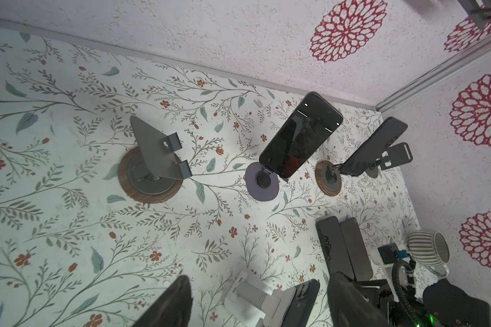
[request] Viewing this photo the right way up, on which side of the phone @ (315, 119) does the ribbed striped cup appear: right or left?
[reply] Right.
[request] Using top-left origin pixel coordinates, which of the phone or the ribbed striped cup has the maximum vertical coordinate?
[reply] The ribbed striped cup.
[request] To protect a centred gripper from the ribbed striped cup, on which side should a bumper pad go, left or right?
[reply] Right.
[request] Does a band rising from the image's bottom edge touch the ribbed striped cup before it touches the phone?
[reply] Yes.
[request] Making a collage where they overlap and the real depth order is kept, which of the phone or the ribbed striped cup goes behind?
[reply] The ribbed striped cup.
